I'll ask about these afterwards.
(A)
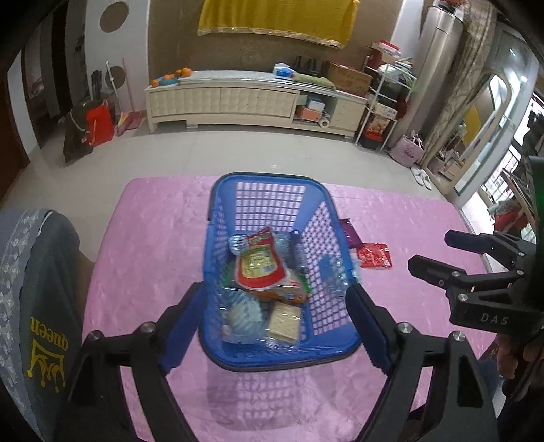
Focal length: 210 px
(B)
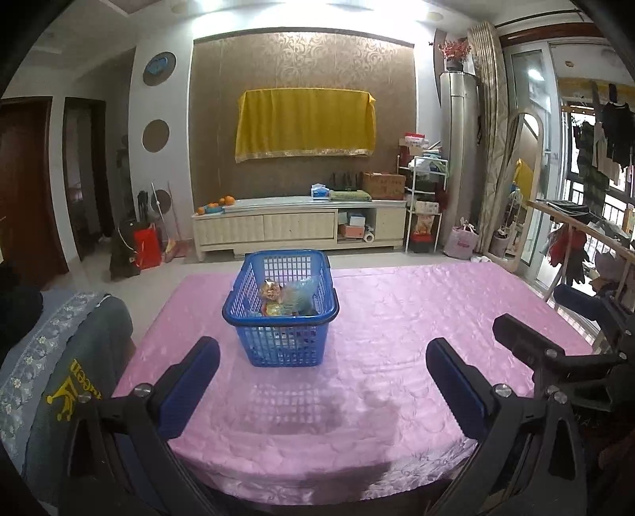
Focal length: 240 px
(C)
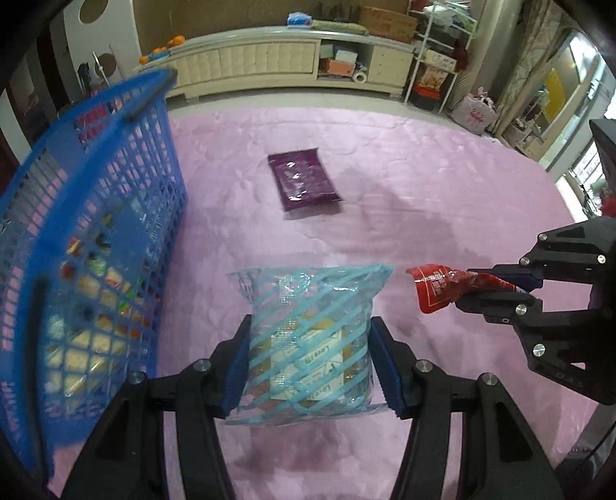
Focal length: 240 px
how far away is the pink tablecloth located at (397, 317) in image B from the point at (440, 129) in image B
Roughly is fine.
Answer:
~203 cm
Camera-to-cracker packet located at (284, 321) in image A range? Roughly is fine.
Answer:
26 cm from the camera.
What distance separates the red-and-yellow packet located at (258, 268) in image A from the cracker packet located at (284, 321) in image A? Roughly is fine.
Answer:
About 9 cm.
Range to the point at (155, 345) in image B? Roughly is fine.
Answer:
It's about 40 cm away.
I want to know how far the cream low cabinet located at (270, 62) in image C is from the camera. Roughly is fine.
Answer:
The camera is 94 cm from the cream low cabinet located at (270, 62) in image C.
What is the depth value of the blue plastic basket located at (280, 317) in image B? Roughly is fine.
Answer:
Estimated at 32 cm.
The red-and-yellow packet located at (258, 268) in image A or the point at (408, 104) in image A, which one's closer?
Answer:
The red-and-yellow packet located at (258, 268) in image A is nearer the lens.
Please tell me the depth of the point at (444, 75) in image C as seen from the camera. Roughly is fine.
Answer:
That's 95 cm.
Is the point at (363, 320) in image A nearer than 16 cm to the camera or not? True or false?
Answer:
True.
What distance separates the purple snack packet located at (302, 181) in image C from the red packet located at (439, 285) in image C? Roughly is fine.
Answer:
15 cm
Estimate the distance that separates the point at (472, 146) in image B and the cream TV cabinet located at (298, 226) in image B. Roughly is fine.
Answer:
I get 161 cm.
